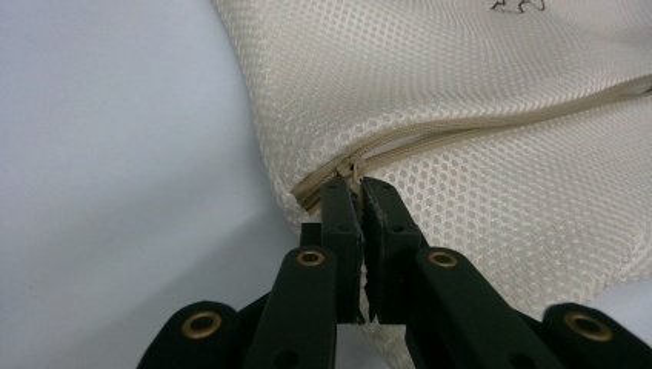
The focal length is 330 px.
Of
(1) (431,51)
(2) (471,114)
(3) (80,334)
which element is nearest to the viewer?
(3) (80,334)

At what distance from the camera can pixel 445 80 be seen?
159 millimetres

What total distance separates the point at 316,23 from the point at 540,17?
153 mm

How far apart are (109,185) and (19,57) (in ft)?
0.26

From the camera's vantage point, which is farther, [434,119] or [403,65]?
[403,65]

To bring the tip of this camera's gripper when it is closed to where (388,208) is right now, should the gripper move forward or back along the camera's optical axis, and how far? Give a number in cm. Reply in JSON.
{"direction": "back", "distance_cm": 2.8}

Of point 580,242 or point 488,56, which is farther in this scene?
point 488,56

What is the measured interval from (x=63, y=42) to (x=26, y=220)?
86 millimetres

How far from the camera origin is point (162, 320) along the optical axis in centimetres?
10.6

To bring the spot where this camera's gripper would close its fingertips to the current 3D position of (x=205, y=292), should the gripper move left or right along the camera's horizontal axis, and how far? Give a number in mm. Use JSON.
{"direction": "left", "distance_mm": 50}

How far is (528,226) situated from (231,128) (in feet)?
0.40

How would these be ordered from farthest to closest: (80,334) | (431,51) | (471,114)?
(431,51), (471,114), (80,334)

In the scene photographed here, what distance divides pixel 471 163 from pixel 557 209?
0.117 feet

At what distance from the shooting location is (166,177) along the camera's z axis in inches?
5.04

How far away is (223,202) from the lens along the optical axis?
0.417 feet

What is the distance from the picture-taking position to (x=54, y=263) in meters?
0.11

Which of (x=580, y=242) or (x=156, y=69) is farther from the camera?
(x=156, y=69)

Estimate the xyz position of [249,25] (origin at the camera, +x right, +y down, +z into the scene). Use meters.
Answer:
(-0.034, -0.071, 0.148)

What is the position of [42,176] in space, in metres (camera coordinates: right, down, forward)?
(-0.104, -0.003, 0.121)

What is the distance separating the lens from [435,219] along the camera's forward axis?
0.11 m

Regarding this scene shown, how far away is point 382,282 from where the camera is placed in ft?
0.25

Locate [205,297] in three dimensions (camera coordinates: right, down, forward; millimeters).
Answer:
(-40, 38, 111)

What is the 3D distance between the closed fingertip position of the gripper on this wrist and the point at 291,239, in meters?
0.02

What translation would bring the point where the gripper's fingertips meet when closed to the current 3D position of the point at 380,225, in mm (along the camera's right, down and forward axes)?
(3, 2, -34)

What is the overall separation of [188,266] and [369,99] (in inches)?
3.61

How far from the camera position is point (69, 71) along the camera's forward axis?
143 mm

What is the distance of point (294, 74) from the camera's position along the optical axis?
13.9cm
